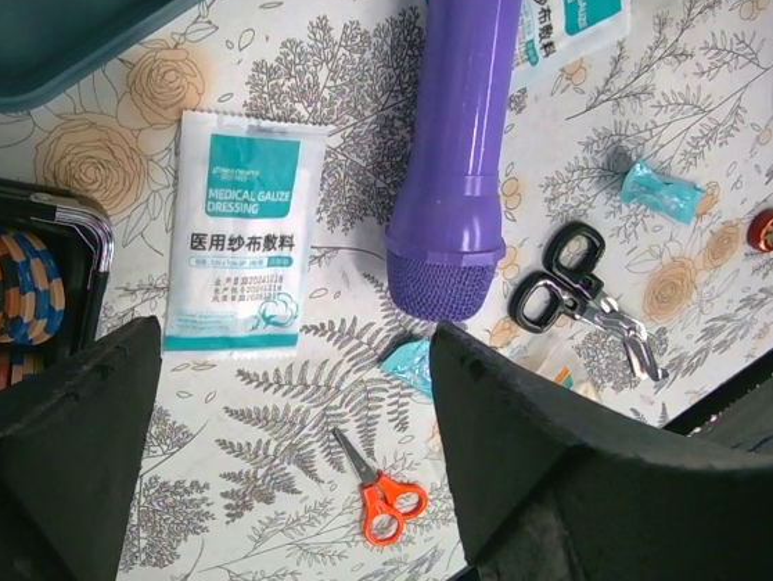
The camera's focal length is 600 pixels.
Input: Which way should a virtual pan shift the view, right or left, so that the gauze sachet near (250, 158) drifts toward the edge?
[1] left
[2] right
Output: [2] right
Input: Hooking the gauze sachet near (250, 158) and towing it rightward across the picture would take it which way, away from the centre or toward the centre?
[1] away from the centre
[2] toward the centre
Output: [2] toward the centre
